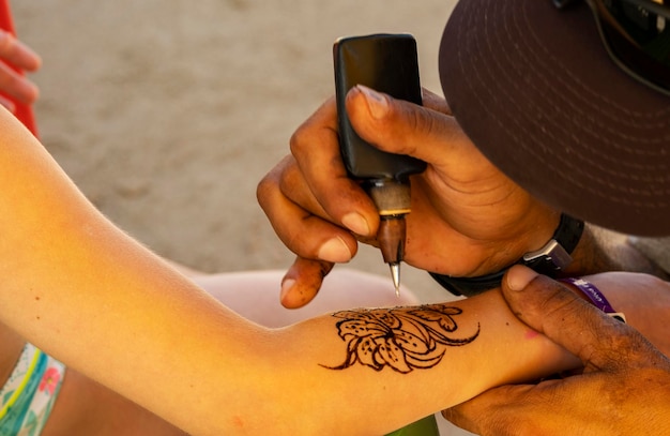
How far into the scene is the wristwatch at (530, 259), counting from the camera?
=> ~62.8 centimetres.
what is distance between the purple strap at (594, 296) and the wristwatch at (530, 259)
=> ~3.9 centimetres.
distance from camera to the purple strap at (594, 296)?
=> ~60.6 centimetres.
